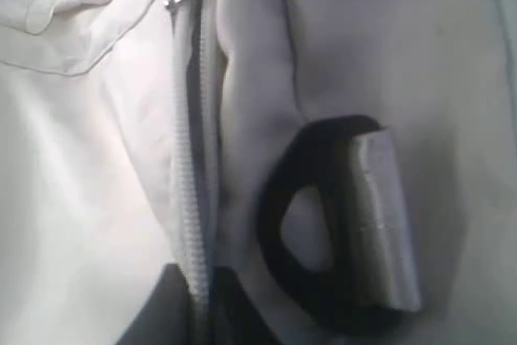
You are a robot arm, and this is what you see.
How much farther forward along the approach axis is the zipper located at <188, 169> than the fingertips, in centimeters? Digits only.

0.9

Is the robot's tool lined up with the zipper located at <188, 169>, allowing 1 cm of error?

no

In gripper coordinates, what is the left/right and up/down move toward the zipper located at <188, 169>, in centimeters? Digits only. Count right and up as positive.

-0.2, 3.0

